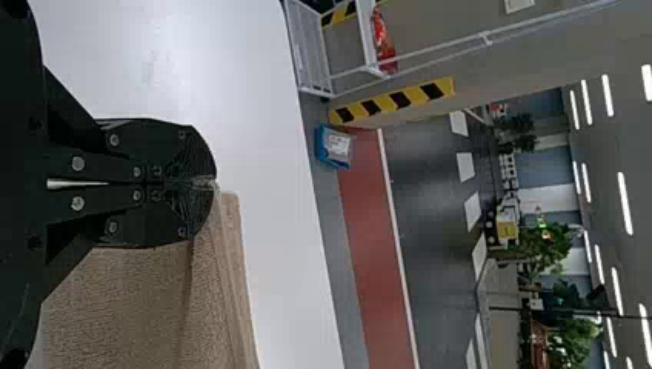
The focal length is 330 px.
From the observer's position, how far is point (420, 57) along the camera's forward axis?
1833 mm

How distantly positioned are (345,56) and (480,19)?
2.573 ft

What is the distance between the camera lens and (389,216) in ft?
9.72

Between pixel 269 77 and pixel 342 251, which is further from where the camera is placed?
pixel 342 251

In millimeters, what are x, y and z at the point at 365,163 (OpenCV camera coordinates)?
(310, -154, 2655)

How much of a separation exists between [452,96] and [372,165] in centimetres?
96.8

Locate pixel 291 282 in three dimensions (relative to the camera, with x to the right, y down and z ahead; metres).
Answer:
(-0.048, 0.136, 0.457)

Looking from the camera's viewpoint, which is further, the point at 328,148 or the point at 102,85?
the point at 328,148

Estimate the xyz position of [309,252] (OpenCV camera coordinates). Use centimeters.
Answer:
(-2.4, 10.4, 49.7)

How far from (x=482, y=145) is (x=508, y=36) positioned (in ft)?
30.00

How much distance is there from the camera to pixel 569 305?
5.28 m

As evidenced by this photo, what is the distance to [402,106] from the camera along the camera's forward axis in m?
1.98

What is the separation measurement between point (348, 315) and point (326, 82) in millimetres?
1477

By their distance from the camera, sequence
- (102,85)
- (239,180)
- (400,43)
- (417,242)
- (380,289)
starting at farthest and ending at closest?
(417,242) → (380,289) → (400,43) → (239,180) → (102,85)

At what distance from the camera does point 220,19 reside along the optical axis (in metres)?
0.42

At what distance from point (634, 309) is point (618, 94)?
480.2 cm

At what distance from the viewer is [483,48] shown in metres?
1.70

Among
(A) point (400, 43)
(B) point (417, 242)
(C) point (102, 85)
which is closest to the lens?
(C) point (102, 85)

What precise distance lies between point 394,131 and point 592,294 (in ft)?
14.88

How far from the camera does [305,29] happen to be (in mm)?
2039

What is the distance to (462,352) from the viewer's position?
4.51 metres

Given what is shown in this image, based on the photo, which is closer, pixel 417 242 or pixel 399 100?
pixel 399 100

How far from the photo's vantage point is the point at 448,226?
4.87 m
